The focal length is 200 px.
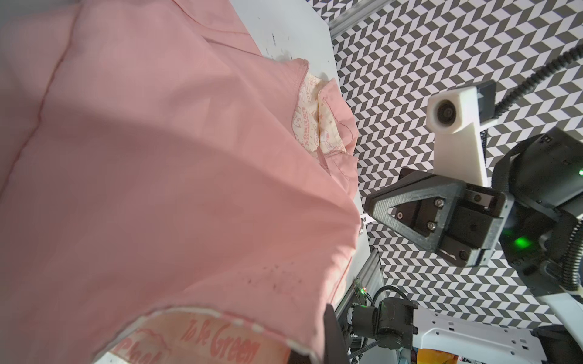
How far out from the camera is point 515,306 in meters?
0.587

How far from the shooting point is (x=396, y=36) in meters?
0.611

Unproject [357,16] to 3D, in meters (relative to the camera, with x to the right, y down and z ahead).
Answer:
(0.141, -0.536, 0.637)

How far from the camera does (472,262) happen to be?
0.585ft

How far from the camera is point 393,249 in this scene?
77.6cm

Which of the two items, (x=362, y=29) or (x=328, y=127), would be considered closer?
(x=328, y=127)

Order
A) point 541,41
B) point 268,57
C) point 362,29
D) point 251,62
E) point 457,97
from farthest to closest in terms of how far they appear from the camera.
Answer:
point 362,29, point 541,41, point 268,57, point 251,62, point 457,97

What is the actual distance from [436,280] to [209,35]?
2.801 feet

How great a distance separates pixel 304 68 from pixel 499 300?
81.3cm

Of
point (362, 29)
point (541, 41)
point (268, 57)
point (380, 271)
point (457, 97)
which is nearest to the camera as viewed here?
point (457, 97)

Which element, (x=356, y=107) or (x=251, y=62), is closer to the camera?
(x=251, y=62)

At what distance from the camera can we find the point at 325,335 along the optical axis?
0.224 ft

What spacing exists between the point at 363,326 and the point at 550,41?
73.3 cm

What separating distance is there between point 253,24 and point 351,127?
32.3cm

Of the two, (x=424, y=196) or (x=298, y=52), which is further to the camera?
(x=298, y=52)

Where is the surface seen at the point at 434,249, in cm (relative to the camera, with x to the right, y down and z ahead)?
(11.5, 4.4, 19.2)

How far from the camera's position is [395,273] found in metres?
0.793

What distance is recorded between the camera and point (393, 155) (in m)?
0.686

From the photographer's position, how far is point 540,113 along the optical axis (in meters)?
0.476

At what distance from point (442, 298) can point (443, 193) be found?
70.8cm

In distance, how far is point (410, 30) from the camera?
589mm

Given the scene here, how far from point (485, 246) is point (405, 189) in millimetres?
80

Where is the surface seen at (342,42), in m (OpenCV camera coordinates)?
(0.102, -0.501, 0.694)
